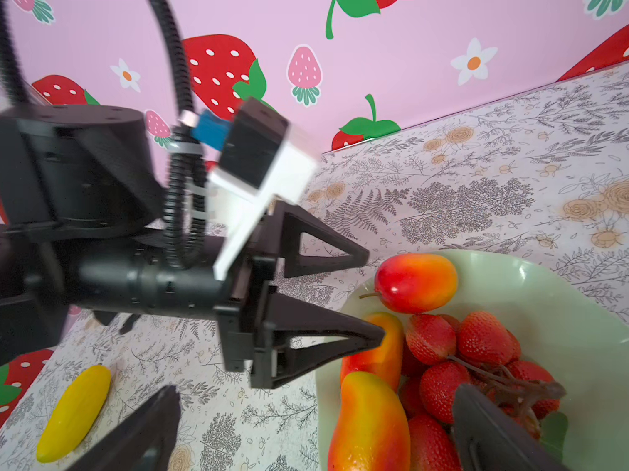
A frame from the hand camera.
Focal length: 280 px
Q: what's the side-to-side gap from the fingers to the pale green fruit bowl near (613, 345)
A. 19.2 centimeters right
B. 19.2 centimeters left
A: A. 19.2 centimeters right
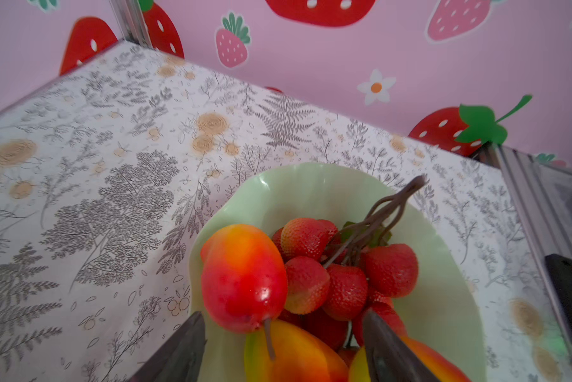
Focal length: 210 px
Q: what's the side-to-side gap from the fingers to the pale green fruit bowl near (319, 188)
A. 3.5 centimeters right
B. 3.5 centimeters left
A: A. 3.5 centimeters right
